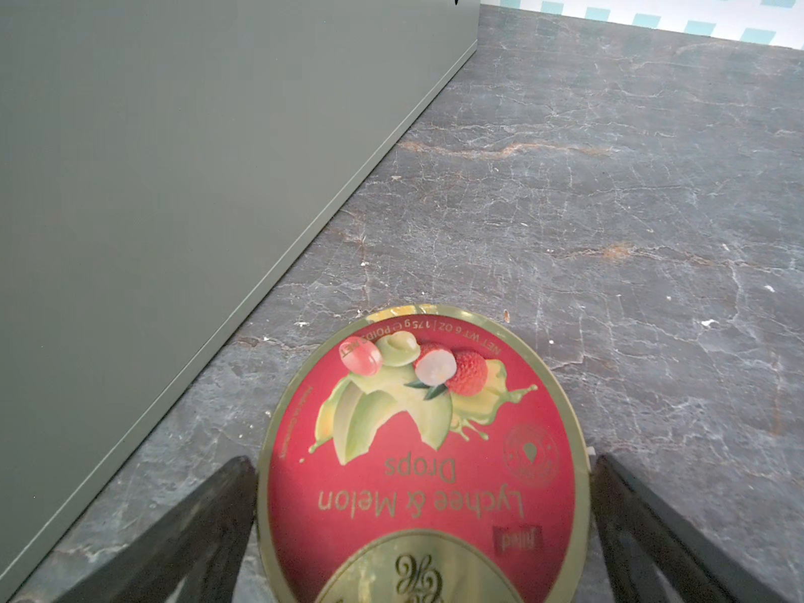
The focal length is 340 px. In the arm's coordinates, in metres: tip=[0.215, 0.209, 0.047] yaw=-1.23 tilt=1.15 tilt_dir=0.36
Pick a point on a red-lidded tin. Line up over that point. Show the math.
Red-lidded tin: pixel (425, 459)
Going straight down, the gripper lands at: (418, 480)
Offset right in the picture ≈ 0.003 m
Offset up in the picture ≈ 0.004 m
Picture right, in the arm's axes = (cos(yaw), sin(yaw)) = (cos(-1.23), sin(-1.23)) = (0.334, -0.942)
Picture up, in the arm's axes = (-sin(yaw), cos(yaw)) = (0.942, 0.334)
Move = offset right × picture right + offset up × picture up = 0.003 × (0.334, -0.942) + 0.004 × (0.942, 0.334) = (0.005, -0.001) m
Goal = tip + move = (0.215, 0.209) + (0.005, -0.001) = (0.220, 0.208) m
Distance to move = √(0.005² + (-0.001)²) = 0.005 m
Lined up before the move (within 0.02 m)? 0.005 < 0.02, so yes
